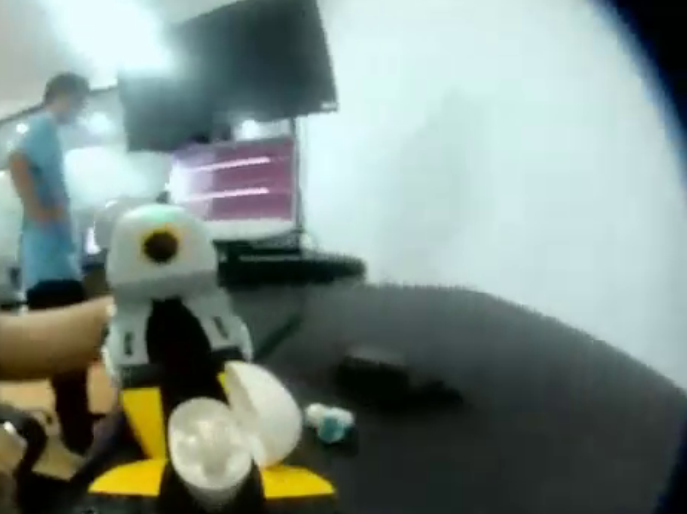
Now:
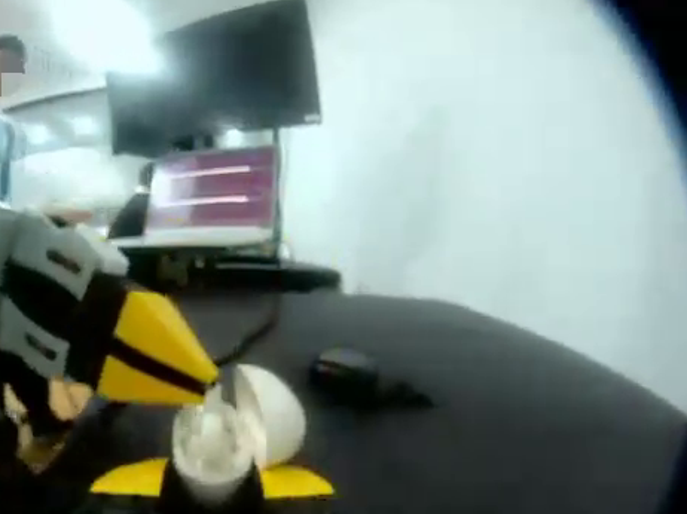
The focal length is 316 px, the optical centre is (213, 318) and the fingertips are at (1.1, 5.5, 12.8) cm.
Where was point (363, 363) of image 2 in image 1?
[391, 358]
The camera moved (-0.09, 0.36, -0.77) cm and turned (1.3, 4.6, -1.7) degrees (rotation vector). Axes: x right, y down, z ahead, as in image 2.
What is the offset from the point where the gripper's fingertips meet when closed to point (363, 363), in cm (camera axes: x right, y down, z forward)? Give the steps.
Match in image 1: (391, 358)
Lens distortion: too large to triangulate
Estimated depth ≈ 22.3 cm
Right of the camera ≈ 11.6 cm
Down from the camera ≈ 3.5 cm
Offset = (right, down, depth) - fingertips = (11.6, 3.5, 22.3) - (1.1, 5.5, 12.8) = (10.5, -2.0, 9.5) cm
Between the fingers? no
